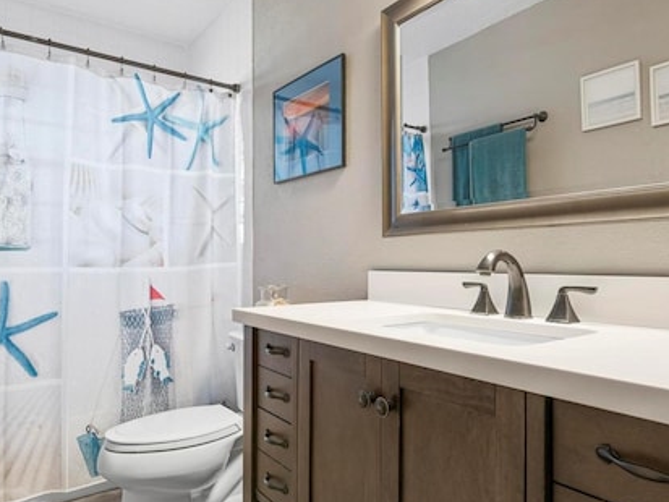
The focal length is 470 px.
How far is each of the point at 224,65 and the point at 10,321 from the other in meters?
1.65

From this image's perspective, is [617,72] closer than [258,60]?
Yes

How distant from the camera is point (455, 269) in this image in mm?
1361

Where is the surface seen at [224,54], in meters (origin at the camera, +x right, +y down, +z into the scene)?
(-0.60, -1.08, 2.67)

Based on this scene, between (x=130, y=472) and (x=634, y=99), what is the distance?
1.82 metres

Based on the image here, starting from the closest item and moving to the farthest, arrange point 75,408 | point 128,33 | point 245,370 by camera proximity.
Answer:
1. point 245,370
2. point 75,408
3. point 128,33

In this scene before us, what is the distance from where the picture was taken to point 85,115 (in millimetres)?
2134

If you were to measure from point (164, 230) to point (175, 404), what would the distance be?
851mm

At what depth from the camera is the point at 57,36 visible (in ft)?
8.65

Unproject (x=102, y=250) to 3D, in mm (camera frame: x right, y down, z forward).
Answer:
(-1035, 0, 2142)

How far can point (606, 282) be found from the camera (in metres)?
1.00

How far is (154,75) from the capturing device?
2.43 metres

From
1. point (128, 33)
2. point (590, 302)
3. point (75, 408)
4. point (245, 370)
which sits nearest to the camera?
point (590, 302)

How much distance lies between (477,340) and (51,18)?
9.22ft

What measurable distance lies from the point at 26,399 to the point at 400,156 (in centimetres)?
183

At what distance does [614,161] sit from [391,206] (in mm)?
682

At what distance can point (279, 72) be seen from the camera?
7.18 ft

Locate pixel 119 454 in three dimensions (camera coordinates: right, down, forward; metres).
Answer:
(-0.74, 0.70, 1.62)

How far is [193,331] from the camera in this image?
2.37 m

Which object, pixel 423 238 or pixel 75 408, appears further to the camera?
pixel 75 408

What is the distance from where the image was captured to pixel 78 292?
208cm

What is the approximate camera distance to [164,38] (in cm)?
294
